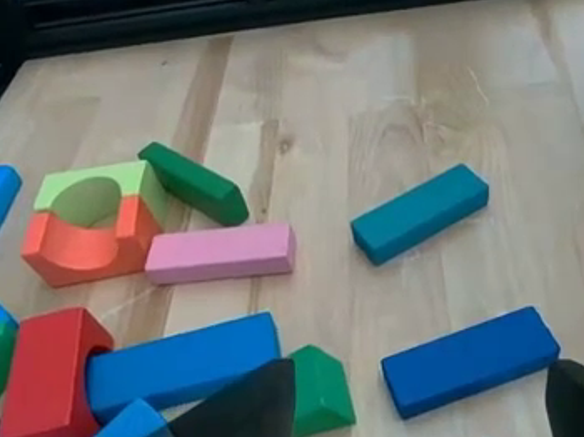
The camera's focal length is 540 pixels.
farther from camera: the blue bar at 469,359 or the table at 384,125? table
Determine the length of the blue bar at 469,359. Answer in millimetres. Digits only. 72
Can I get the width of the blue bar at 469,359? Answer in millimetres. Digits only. 27
